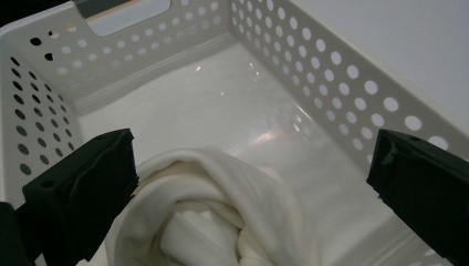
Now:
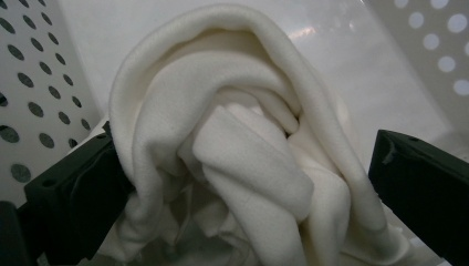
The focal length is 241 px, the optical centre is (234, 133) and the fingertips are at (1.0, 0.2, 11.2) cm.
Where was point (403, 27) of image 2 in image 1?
[338, 133]
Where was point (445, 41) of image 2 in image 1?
[365, 144]
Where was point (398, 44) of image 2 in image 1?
[340, 145]
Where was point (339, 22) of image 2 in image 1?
[298, 128]
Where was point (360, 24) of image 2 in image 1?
[311, 130]
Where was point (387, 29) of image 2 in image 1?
[330, 133]
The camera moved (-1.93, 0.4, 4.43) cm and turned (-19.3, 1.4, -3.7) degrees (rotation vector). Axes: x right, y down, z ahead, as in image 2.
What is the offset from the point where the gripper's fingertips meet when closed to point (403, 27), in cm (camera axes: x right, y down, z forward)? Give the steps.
Match in image 1: (338, 133)
Lens distortion: small
Corrected for the turn = (338, 133) rotated by (19.3, -1.4, 3.7) degrees = (339, 56)
Shift in x = 339 − 403 = -64 px
Pixels from centre = 339 − 234 = 105 px
Depth = (focal length × move right − pixels from centre × move ahead) ÷ shift = (241 × (-1.93) − 105 × 4.43) ÷ (-64) = (-465.13 − 465.15) ÷ (-64) = -930.28 ÷ (-64) = 14.5 cm
Right of the camera ≈ 10.3 cm
Down from the camera ≈ -6.5 cm
Offset = (right, down, depth) − fingertips = (10.3, -6.5, 14.5) − (1.0, 0.2, 11.2) = (9.3, -6.7, 3.3) cm
Is that point where the fingertips would close? no
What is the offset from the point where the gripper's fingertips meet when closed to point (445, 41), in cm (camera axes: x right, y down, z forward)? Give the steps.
Match in image 1: (365, 144)
Lens distortion: small
Corrected for the turn = (365, 144) rotated by (19.3, -1.4, 3.7) degrees = (364, 70)
Shift in x = 364 − 445 = -81 px
Pixels from centre = 364 − 234 = 130 px
Depth = (focal length × move right − pixels from centre × move ahead) ÷ shift = (241 × (-1.93) − 130 × 4.43) ÷ (-81) = (-465.13 − 575.9) ÷ (-81) = -1041.03 ÷ (-81) = 12.9 cm
Right of the camera = (x − centre x) × depth ÷ focal length = (445 − 234) × 12.9 ÷ 241 = 11.3 cm
Down from the camera = (y − centre y) × depth ÷ focal length = (41 − 133) × 12.9 ÷ 241 = -4.9 cm
Offset = (right, down, depth) − fingertips = (11.3, -4.9, 12.9) − (1.0, 0.2, 11.2) = (10.3, -5.1, 1.7) cm
Is that point where the fingertips would close? no
